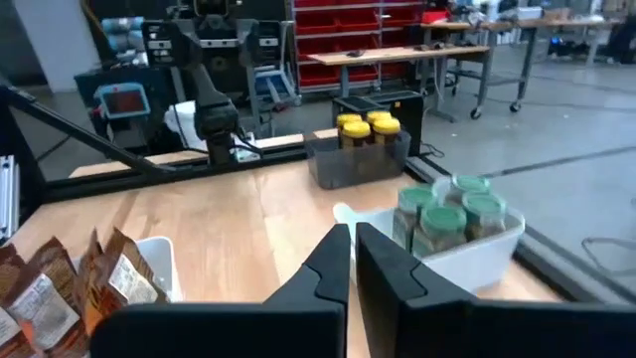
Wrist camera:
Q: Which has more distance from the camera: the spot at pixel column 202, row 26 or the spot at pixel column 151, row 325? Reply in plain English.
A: Of the spot at pixel column 151, row 325 and the spot at pixel column 202, row 26, the camera is farther from the spot at pixel column 202, row 26.
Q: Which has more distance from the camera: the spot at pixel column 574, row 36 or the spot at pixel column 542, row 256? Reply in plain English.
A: Of the spot at pixel column 542, row 256 and the spot at pixel column 574, row 36, the camera is farther from the spot at pixel column 574, row 36.
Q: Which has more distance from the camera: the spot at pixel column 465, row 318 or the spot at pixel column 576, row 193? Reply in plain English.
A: Of the spot at pixel column 576, row 193 and the spot at pixel column 465, row 318, the camera is farther from the spot at pixel column 576, row 193.
